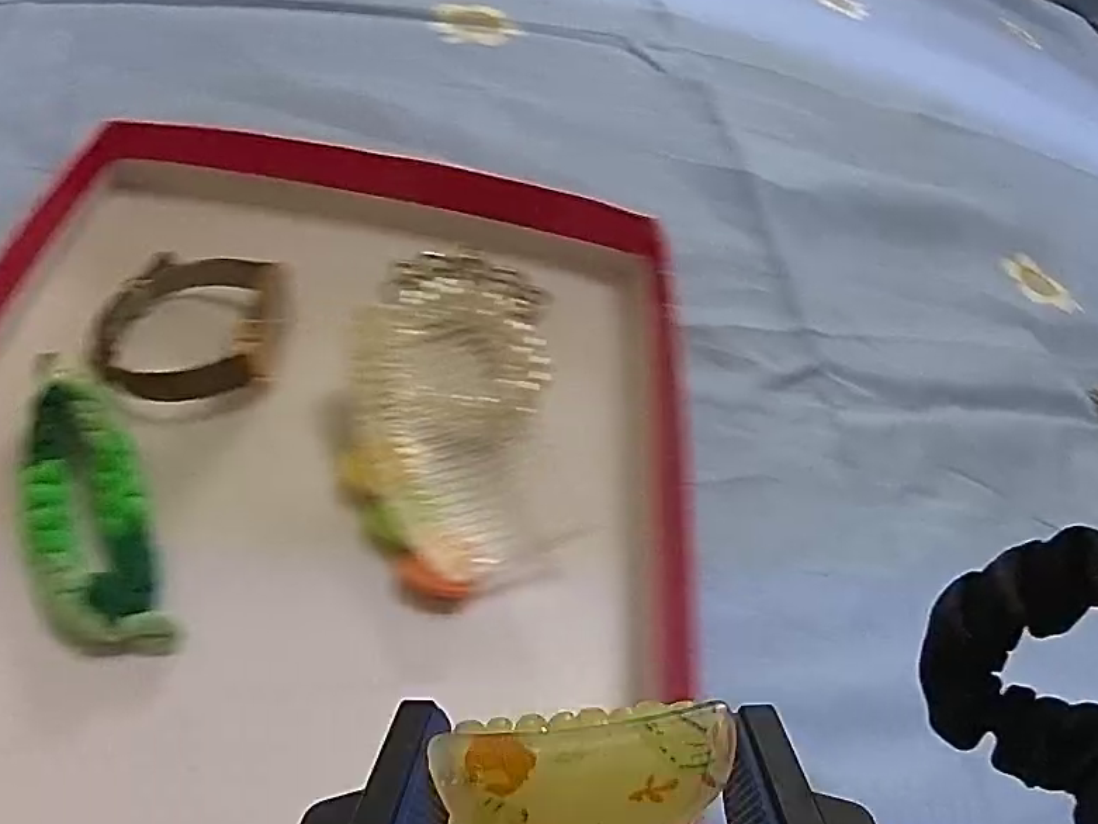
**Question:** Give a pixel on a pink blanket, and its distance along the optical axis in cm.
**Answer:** This image doesn't seem to have a pink blanket in it.

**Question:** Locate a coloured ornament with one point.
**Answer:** x=444, y=414

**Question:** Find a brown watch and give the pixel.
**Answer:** x=191, y=336

